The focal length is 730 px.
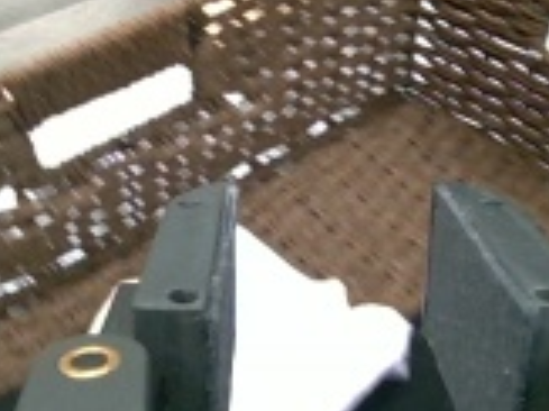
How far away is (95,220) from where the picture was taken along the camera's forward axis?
1.097ft

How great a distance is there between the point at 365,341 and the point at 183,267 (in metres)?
0.177

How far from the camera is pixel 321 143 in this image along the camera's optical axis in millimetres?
405

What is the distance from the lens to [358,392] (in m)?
0.243

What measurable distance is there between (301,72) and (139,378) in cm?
31.7

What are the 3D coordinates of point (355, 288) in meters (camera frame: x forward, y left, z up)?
(0.337, -0.037, -0.038)

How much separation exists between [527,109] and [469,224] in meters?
0.308

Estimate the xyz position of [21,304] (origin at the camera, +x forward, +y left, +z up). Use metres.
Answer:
(0.330, 0.115, -0.045)

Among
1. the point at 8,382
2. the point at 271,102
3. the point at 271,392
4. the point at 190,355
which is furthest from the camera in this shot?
the point at 271,102

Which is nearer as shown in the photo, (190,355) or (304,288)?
(190,355)

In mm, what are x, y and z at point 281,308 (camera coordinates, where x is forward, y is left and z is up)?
(255, -2, -36)

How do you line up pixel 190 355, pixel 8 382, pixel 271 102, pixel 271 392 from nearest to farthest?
pixel 190 355 < pixel 271 392 < pixel 8 382 < pixel 271 102

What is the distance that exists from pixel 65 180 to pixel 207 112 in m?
0.074

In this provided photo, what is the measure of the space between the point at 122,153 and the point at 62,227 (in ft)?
0.140

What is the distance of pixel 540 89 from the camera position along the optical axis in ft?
1.196

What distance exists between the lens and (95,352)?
0.071 metres

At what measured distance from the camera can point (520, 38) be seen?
0.361 metres

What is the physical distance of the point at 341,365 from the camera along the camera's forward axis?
246 millimetres

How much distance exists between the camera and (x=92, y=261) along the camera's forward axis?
13.54 inches

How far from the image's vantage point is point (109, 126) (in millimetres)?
314

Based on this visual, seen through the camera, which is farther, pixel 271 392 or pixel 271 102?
pixel 271 102

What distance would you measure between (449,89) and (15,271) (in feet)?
0.824
